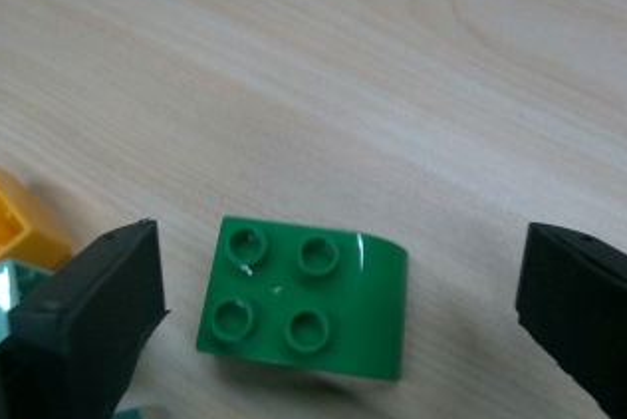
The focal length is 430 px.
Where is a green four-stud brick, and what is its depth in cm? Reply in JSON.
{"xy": [304, 298], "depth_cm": 9.8}
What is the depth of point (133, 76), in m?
0.143
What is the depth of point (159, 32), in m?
0.148
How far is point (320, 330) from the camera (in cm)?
9.5
